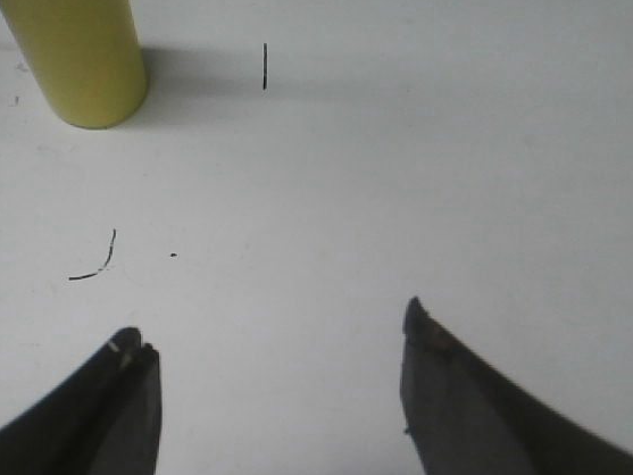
left or right from the jaws to the cup	left
the cup vertical offset from gripper line, end-effector frame (centimeters; positive means down)	-7.1
forward gripper travel left to the cup (centimeters)	17.0
